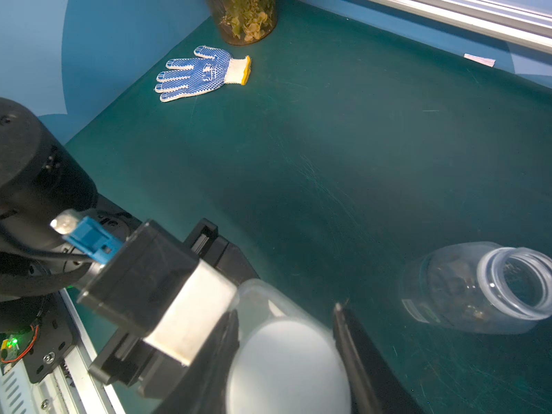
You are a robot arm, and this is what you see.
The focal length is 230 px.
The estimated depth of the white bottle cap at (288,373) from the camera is 7.5 centimetres.
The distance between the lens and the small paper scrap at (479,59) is 39.2 centimetres.
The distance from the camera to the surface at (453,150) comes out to 35.1 centimetres.
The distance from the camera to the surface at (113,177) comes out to 45.3 centimetres.
